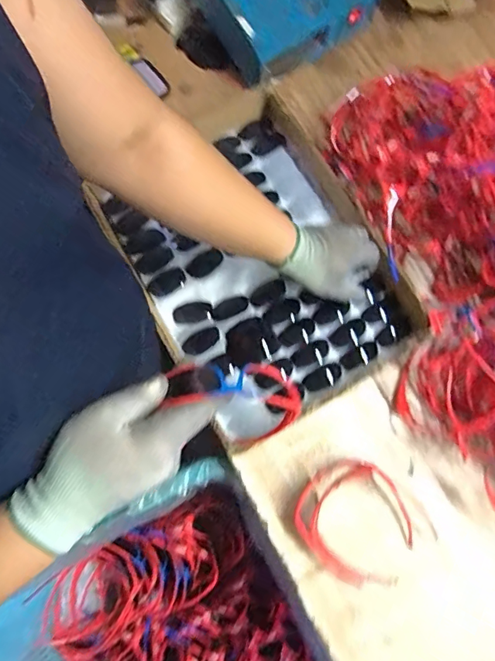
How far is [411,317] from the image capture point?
0.623 m

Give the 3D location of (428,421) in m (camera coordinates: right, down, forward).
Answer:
(0.243, 0.122, 0.624)

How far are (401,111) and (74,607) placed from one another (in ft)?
3.210

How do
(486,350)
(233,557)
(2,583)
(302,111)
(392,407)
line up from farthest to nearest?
(233,557) > (302,111) > (392,407) > (486,350) > (2,583)

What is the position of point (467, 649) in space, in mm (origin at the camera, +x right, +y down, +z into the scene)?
(275, 397, 580)

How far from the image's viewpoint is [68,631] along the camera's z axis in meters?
0.787

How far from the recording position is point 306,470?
0.614 meters

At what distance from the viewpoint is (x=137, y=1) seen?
0.754 metres

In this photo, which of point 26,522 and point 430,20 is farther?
point 430,20

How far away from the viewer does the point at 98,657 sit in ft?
2.581

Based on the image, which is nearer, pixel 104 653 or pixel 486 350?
pixel 486 350

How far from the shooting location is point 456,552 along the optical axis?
1.955 ft

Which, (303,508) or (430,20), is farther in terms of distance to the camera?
(430,20)

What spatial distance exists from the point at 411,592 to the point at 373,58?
0.795 m

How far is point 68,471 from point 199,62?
27.38 inches

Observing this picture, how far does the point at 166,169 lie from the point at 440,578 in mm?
588

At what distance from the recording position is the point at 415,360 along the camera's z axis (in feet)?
2.017

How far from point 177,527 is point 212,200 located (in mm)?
540

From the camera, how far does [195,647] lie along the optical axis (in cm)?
81.7

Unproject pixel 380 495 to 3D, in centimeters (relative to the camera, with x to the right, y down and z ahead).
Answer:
(17.1, 21.1, 59.7)

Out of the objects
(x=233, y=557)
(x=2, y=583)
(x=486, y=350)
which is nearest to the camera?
(x=2, y=583)

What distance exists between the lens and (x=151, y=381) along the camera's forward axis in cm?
36.6

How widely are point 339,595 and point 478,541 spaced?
0.629 ft
